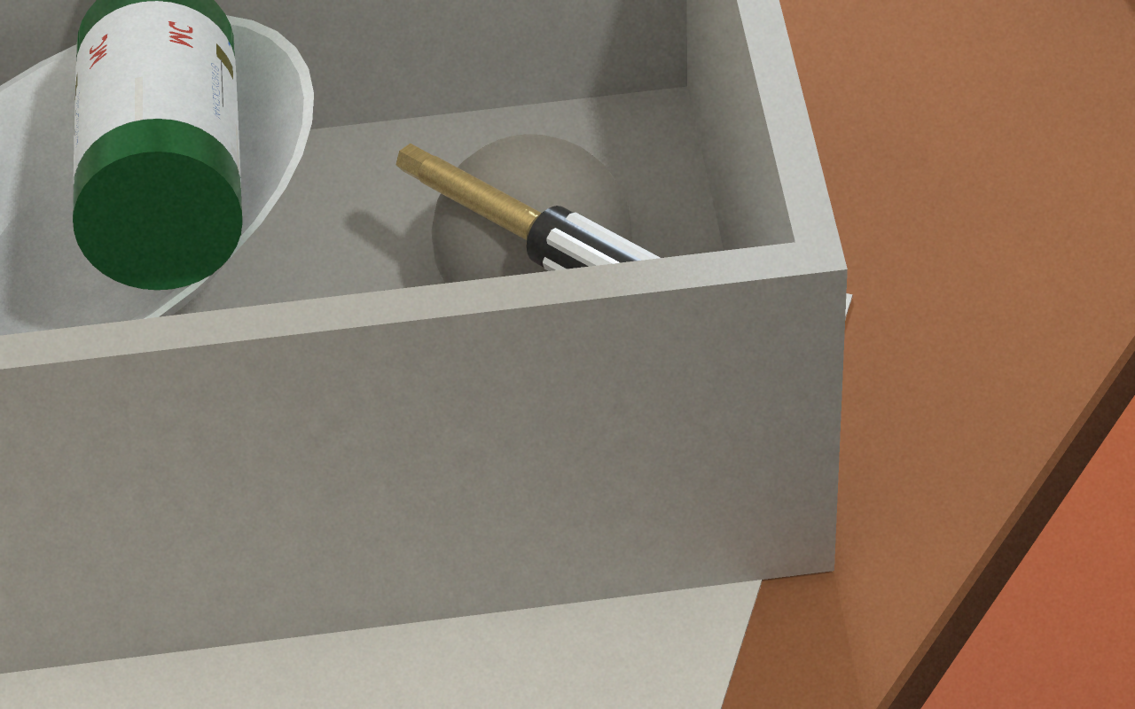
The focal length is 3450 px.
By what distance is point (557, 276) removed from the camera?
2.773 feet

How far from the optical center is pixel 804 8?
1.083 m

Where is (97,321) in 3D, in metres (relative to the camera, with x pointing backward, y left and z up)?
(-0.923, 0.126, 0.009)

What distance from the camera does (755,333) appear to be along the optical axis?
2.811ft

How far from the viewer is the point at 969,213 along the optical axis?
102.2cm

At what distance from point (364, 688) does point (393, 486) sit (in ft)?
0.205

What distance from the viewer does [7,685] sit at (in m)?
0.917

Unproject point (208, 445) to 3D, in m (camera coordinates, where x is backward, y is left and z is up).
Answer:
(-0.861, 0.090, -0.023)

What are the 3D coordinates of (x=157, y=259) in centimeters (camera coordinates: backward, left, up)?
(-87.9, 10.5, 2.4)

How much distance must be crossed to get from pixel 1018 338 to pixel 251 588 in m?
0.237

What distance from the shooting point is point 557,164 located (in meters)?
0.957

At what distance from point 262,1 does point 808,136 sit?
0.206m

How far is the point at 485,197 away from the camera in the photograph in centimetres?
94.3

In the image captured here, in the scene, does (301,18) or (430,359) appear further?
(301,18)

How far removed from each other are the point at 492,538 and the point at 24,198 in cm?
18.0

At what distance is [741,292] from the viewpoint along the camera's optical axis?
845mm

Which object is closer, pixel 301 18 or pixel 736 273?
pixel 736 273

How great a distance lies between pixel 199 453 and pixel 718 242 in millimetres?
210

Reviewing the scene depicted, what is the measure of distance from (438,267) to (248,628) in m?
0.122

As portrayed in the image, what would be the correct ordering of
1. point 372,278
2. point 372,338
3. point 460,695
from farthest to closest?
point 372,278
point 460,695
point 372,338

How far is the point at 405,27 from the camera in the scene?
102.2 cm

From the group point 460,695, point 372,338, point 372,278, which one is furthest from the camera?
point 372,278
